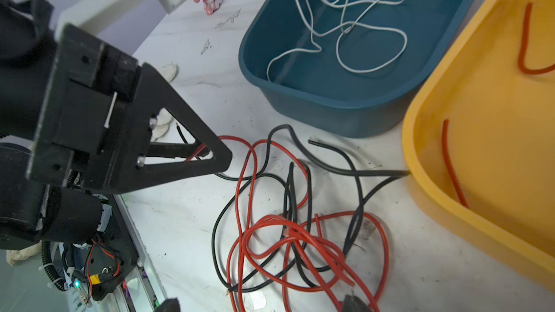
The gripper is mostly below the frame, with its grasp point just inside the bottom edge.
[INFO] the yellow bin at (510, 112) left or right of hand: right
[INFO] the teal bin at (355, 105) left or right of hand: right
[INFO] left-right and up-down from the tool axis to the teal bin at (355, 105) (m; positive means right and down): [0.067, -0.064]
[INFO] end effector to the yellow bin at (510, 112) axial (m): 0.106
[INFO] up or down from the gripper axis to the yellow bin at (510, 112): up
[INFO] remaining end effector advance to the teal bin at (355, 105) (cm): 9.1
